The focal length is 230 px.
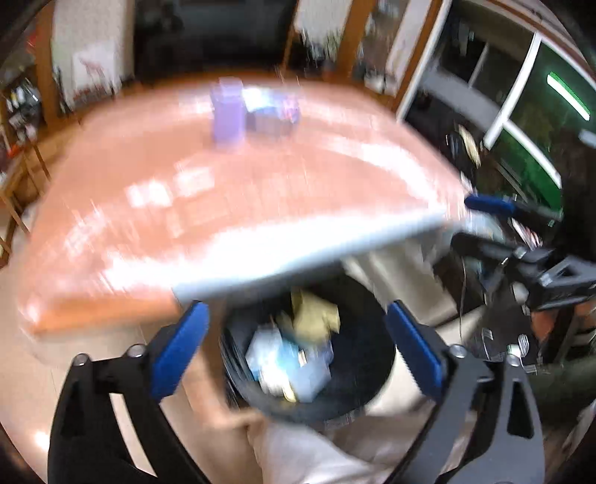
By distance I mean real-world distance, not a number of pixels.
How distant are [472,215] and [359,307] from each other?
25.3 centimetres

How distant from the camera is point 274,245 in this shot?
0.186 meters

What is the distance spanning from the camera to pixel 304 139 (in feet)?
0.984

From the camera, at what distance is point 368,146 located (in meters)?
0.331

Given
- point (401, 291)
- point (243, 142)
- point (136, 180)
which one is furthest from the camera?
point (401, 291)

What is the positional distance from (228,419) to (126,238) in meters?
0.400

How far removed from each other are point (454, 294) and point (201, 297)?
76.2 centimetres

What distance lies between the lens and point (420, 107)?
8.804 feet

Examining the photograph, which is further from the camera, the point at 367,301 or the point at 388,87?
the point at 388,87

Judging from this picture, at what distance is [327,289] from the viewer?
0.362m

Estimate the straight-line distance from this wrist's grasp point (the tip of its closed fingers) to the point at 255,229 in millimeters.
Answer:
84

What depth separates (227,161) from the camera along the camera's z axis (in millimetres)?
238

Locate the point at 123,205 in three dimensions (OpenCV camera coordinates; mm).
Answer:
(-168, -37, 175)

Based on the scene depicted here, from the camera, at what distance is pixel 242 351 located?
0.352m

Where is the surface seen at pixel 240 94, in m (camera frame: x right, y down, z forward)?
(-0.062, -0.166, 0.212)

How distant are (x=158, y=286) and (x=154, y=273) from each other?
0.45 inches

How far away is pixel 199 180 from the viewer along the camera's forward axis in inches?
8.40

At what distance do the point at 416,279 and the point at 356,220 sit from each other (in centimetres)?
111.4

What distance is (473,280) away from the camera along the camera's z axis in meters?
0.581

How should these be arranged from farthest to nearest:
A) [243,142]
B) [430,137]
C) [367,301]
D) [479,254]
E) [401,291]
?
1. [430,137]
2. [401,291]
3. [367,301]
4. [243,142]
5. [479,254]

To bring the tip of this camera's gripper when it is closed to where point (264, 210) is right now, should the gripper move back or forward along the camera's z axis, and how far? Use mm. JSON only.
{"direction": "forward", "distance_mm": 76}

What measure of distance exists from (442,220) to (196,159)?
1.025 ft

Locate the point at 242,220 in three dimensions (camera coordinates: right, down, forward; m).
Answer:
(-0.046, -0.020, 0.195)

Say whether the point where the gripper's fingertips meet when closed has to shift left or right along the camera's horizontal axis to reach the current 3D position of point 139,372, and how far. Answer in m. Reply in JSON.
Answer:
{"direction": "left", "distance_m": 0.052}

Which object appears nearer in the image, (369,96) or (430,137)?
(369,96)

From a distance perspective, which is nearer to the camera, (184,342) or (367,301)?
(184,342)

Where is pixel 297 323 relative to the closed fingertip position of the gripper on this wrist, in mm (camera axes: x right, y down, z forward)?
(2, 94, 228)
